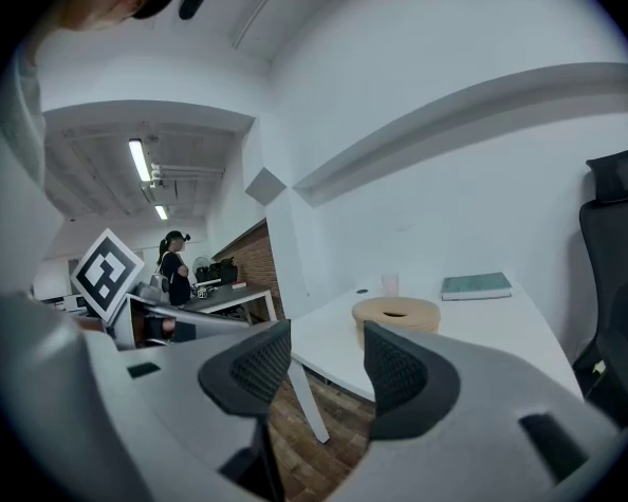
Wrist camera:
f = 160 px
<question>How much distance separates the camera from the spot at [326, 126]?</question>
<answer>0.737 m.</answer>
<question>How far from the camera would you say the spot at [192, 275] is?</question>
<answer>5.080 m.</answer>
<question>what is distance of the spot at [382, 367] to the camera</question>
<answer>0.082 m.</answer>
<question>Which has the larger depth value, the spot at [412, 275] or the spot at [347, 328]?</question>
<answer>The spot at [412, 275].</answer>
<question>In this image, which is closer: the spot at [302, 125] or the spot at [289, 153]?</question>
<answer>The spot at [302, 125].</answer>
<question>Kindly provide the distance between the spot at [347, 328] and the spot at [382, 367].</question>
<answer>0.453 m.</answer>
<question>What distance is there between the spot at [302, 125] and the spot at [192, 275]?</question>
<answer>6.281 m.</answer>
